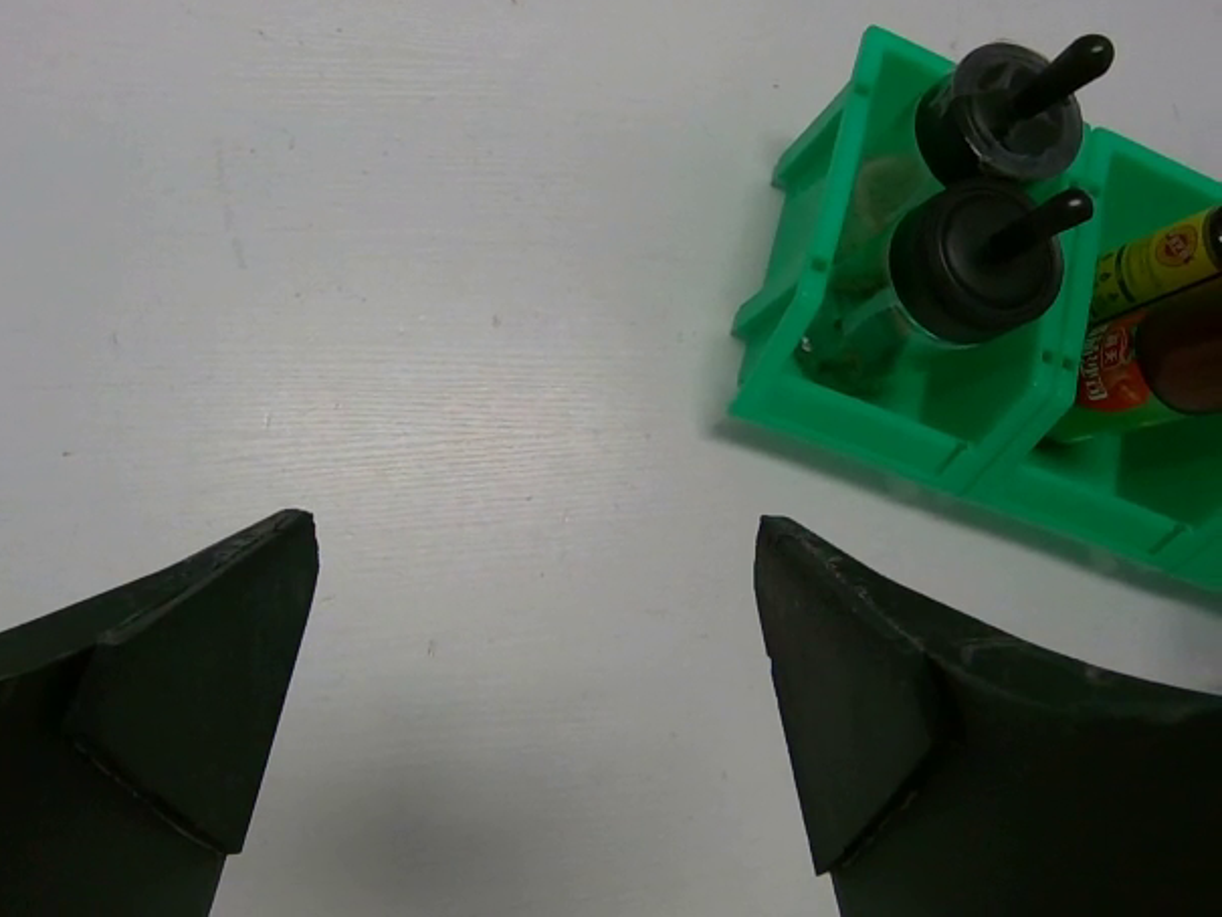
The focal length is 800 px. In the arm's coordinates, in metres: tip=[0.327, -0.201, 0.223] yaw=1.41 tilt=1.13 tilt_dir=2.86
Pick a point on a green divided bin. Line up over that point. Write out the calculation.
Green divided bin: pixel (960, 427)
Where the gripper would land: (438, 586)
Offset right in the picture ≈ 0.239 m
Offset up in the picture ≈ 0.074 m
Picture right, in the arm's axes = (cos(yaw), sin(yaw)) = (cos(1.41), sin(1.41)) = (0.160, 0.987)
Picture up, in the arm's axes = (-sin(yaw), cos(yaw)) = (-0.987, 0.160)
Move = offset right × picture right + offset up × picture up = 0.239 × (0.160, 0.987) + 0.074 × (-0.987, 0.160) = (-0.035, 0.248) m
Target = tip + move = (0.327, -0.201) + (-0.035, 0.248) = (0.292, 0.047) m
Length of the move = √((-0.035)² + 0.248²) = 0.250 m
Already lined up (within 0.02 m)? 0.250 ≥ 0.02, so no
